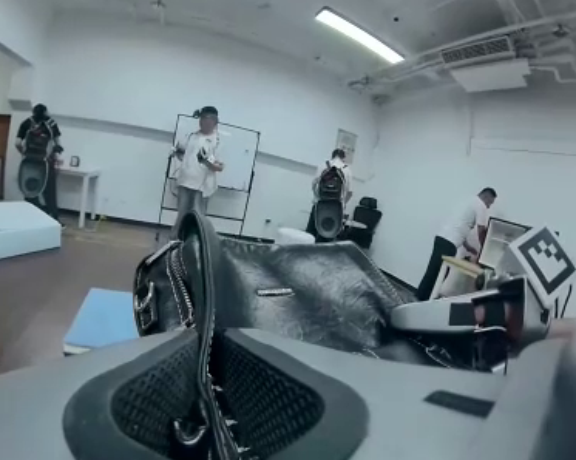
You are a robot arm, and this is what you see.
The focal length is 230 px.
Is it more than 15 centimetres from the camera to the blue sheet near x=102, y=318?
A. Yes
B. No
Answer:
A
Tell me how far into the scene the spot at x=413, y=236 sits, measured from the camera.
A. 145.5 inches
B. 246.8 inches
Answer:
A
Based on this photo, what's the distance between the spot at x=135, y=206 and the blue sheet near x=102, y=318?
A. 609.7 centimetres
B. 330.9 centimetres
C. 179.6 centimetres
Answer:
B
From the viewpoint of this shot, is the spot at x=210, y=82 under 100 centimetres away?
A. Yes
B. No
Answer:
B
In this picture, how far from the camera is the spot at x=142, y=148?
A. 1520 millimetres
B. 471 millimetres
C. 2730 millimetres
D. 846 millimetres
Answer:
C
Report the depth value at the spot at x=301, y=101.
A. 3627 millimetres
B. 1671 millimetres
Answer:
A
